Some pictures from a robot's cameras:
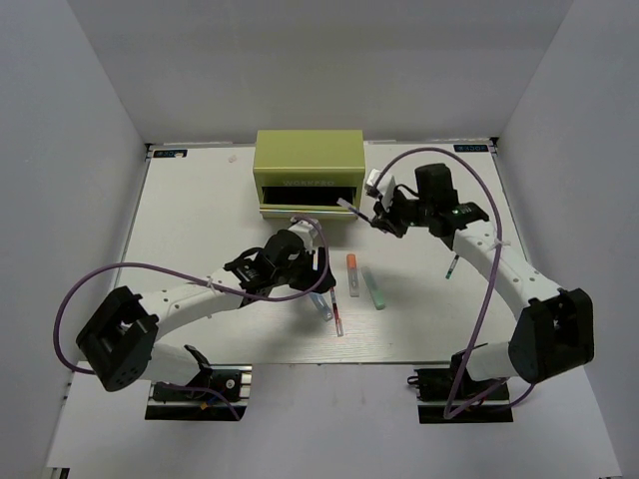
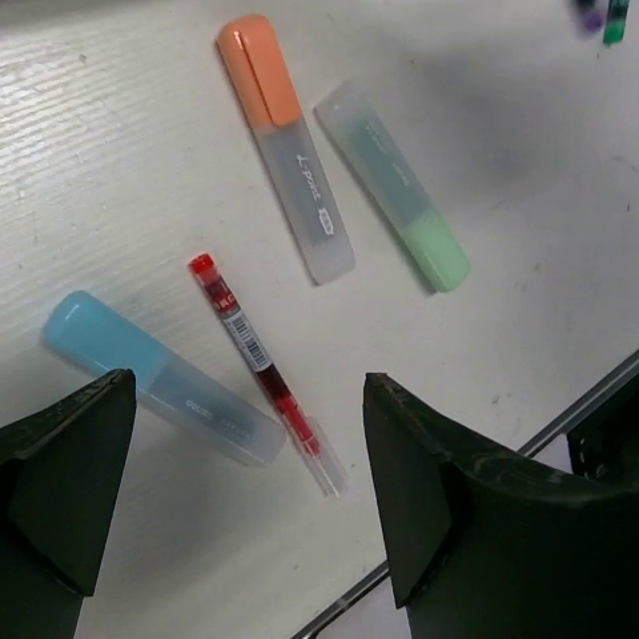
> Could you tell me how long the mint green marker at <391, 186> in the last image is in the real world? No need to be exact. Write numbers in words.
Twelve centimetres.
